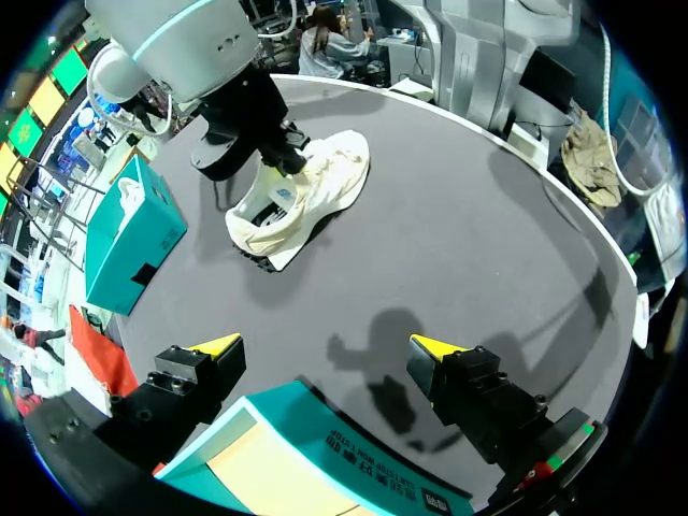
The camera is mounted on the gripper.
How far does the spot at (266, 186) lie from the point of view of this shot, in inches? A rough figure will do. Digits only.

13

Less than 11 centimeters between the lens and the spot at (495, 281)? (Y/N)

N.

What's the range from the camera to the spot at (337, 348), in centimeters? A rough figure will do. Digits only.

29

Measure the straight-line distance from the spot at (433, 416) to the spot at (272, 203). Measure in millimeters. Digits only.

398

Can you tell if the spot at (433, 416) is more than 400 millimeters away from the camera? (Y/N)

N.

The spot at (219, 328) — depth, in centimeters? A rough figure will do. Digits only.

33

